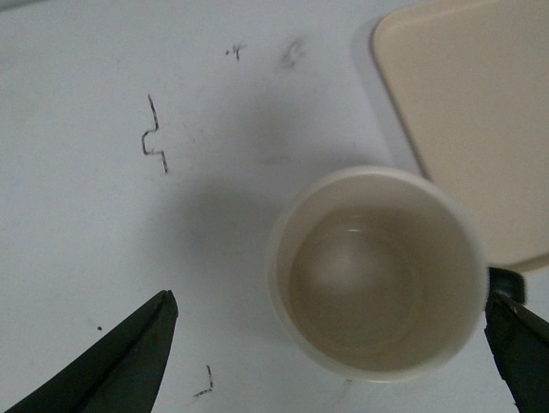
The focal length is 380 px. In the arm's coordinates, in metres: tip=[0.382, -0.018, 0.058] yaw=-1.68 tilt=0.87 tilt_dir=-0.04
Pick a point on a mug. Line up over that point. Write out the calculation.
Mug: pixel (376, 265)
Going straight down, the gripper lands at: (315, 326)
Offset right in the image ~ 0.039 m
Offset up in the image ~ 0.039 m
Image right, in the arm's axes = (cos(yaw), sin(yaw)) = (cos(-1.68), sin(-1.68)) = (-0.109, -0.994)
Image up, in the arm's axes = (-sin(yaw), cos(yaw)) = (0.994, -0.109)
Move = offset right * image right + offset up * image up = 0.039 * (-0.109, -0.994) + 0.039 * (0.994, -0.109) = (0.035, -0.043) m
Goal = tip + move = (0.382, -0.018) + (0.035, -0.043) = (0.417, -0.061) m
Distance to move = sqrt(0.035**2 + (-0.043)**2) = 0.055 m
Lined up already (within 0.02 m)? 0.055 >= 0.02, so no
